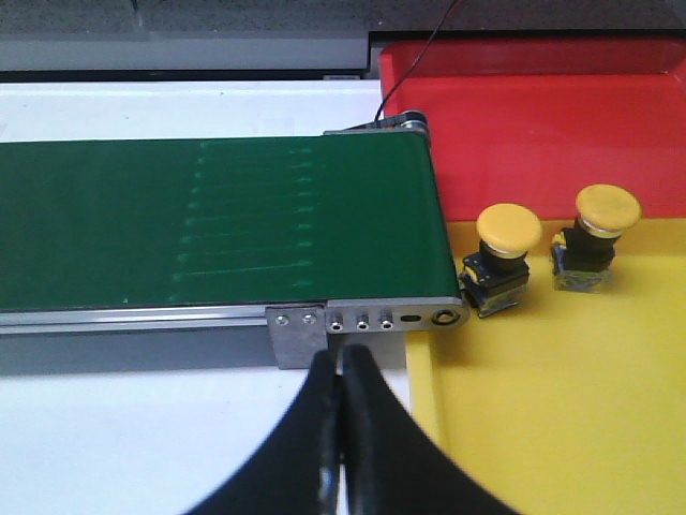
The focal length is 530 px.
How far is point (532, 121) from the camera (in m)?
0.507
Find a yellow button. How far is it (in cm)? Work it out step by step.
Location: (510, 230)
Edges: (476, 224), (542, 232)
Span in the image = sqrt((542 - 476)^2 + (232 - 224)^2) = 66 px
Real span: about 3.8 cm
Distance from the camera = focal length * real span / span in the image = 530 * 3.8 / 66 = 30.5 cm
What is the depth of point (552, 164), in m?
0.467
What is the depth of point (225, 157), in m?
0.373
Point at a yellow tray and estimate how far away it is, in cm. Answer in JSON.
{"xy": [553, 397], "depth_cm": 32.5}
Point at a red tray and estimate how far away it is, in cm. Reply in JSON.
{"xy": [537, 118], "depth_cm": 51.0}
